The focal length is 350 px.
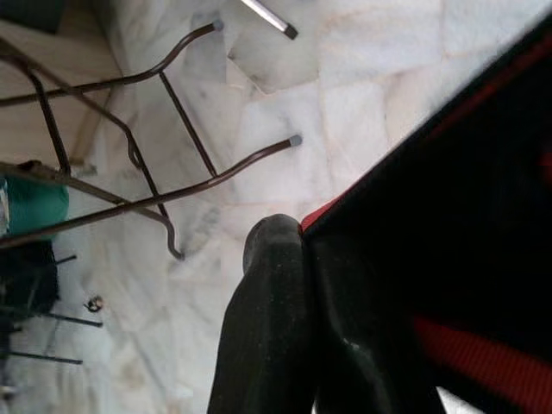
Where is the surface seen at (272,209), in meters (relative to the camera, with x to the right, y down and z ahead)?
(-0.020, 0.005, 0.957)

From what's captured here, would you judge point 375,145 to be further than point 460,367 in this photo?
Yes

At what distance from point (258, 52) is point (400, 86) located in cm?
42.8

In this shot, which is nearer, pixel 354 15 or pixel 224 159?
pixel 354 15

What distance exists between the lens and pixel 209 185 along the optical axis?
887 millimetres

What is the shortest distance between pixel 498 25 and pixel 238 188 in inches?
27.81

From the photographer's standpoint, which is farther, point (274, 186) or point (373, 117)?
point (274, 186)

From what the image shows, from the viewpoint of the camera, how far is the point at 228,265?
3.542 feet

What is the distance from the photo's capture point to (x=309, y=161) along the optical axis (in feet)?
2.885

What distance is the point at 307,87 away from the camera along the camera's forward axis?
0.874m

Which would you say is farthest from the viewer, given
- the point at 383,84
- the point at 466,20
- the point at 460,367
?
the point at 383,84

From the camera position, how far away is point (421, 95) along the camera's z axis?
707 mm

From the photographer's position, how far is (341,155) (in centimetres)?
82.3

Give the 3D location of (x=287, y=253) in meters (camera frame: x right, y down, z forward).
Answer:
(0.001, 0.009, 0.071)

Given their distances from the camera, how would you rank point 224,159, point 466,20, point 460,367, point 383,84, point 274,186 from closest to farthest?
point 460,367
point 466,20
point 383,84
point 274,186
point 224,159

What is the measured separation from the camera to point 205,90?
1118 mm

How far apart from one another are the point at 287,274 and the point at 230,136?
1.026m

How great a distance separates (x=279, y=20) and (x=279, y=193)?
0.428 m

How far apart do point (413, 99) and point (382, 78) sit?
87 mm

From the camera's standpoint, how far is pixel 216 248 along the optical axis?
1.116 metres

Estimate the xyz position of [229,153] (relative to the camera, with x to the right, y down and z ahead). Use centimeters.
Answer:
(-15.2, -16.2, 106.1)

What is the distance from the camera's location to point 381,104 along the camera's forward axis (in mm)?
759

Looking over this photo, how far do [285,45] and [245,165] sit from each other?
13.07 inches
